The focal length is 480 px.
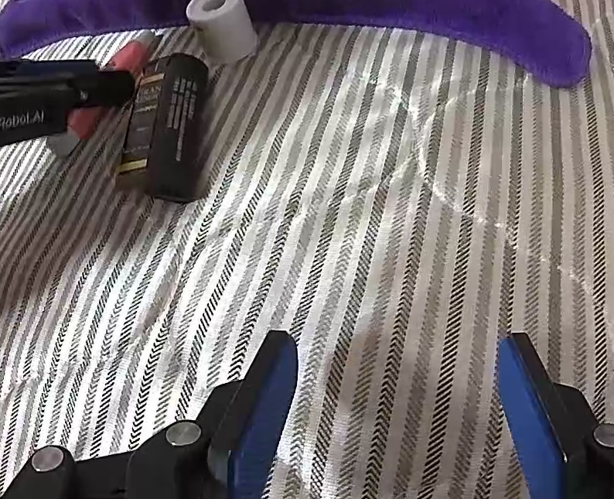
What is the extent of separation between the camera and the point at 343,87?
0.653 ft

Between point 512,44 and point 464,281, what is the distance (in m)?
0.111

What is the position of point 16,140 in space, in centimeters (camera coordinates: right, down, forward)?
(-10.8, -3.7, 14.9)

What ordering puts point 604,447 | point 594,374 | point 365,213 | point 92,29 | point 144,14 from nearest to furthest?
point 604,447, point 594,374, point 365,213, point 144,14, point 92,29

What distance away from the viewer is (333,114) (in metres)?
0.193

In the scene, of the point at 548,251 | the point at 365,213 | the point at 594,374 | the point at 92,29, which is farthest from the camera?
the point at 92,29

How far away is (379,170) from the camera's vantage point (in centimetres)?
17.5

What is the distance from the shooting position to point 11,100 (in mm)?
140

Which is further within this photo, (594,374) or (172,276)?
(172,276)

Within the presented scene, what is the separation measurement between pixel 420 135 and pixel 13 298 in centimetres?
19.3

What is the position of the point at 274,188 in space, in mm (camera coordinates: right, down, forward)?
(-13, -23, 182)

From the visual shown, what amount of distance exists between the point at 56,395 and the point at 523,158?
202 mm

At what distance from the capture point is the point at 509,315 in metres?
0.139

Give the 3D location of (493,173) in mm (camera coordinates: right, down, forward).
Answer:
(68, -28, 163)

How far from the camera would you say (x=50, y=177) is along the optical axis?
22.0 cm

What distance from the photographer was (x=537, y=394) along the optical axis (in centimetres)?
8.4

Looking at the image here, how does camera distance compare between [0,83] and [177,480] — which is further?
[0,83]

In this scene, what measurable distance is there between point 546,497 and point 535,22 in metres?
0.179

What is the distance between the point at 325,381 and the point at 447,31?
16.1cm

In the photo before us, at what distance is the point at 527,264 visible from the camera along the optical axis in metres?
0.145

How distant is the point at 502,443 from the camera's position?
122 mm

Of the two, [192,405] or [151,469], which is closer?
[151,469]

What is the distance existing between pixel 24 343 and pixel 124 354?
57 millimetres
